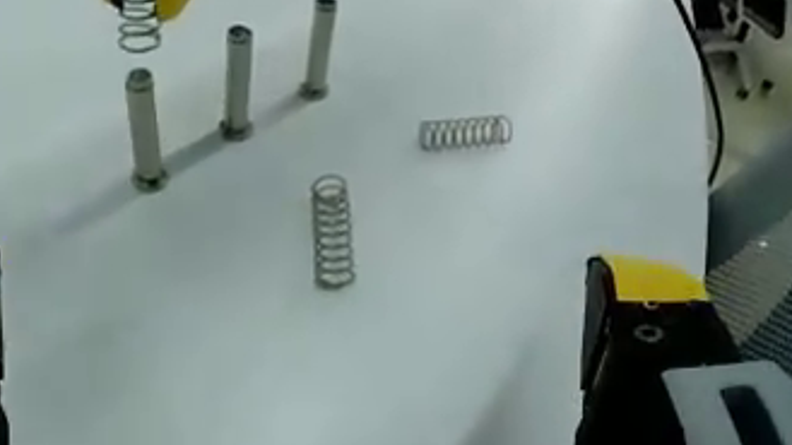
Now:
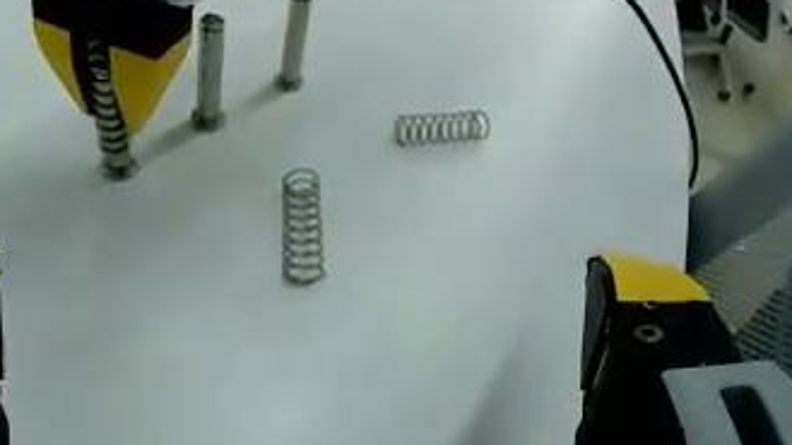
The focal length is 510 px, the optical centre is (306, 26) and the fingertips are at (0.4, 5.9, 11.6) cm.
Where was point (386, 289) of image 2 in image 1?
[411, 292]
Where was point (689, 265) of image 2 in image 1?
[710, 262]
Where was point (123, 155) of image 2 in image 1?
[155, 165]
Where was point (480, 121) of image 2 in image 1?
[502, 125]
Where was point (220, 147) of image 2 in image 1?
[247, 157]
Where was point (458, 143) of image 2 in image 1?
[482, 147]
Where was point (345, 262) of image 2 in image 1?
[372, 267]
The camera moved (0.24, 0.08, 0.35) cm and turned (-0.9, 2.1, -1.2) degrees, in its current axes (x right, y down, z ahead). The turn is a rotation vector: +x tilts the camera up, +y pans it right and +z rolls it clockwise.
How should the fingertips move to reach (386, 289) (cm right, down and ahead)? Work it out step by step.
Match in image 1: (411, 292)
Lens distortion: too large to triangulate
Depth by eye ≈ 17.7 cm
Right of the camera ≈ 3.1 cm
Down from the camera ≈ 10.2 cm
Offset = (right, down, depth) - fingertips = (3.1, 10.2, 17.7) - (0.4, 5.9, 11.6) = (2.7, 4.3, 6.1) cm
Is that point where the fingertips would close? no
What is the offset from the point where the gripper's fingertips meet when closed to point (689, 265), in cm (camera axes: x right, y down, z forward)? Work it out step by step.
Match in image 1: (710, 262)
Lens distortion: too large to triangulate
Depth by eye ≈ 21.3 cm
Right of the camera ≈ 22.7 cm
Down from the camera ≈ 14.2 cm
Offset = (right, down, depth) - fingertips = (22.7, 14.2, 21.3) - (0.4, 5.9, 11.6) = (22.3, 8.3, 9.7) cm
Is that point where the fingertips would close? no
